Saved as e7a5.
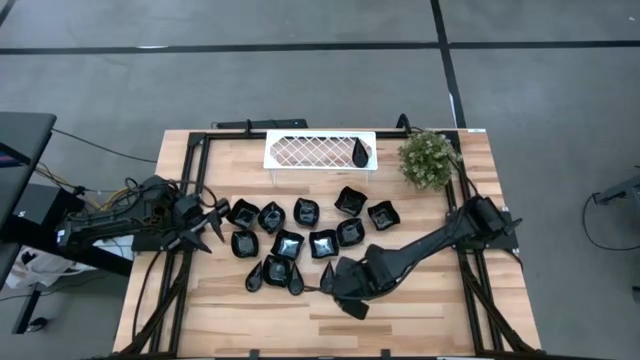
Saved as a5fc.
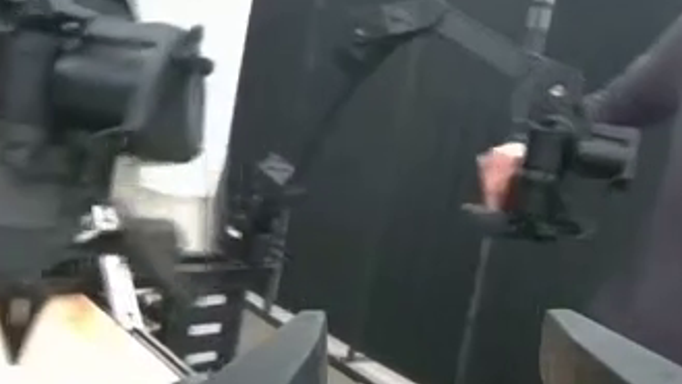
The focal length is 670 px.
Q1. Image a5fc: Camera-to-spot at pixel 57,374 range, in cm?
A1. The spot at pixel 57,374 sits about 62 centimeters away.

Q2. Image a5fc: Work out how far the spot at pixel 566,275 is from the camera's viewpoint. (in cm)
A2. Looks like 193 centimeters.

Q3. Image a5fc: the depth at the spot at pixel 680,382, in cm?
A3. Maybe 8 centimeters.

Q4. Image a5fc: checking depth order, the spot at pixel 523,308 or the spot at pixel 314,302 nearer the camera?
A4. It's the spot at pixel 523,308.

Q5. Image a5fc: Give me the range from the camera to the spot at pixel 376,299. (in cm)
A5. Roughly 245 centimeters.

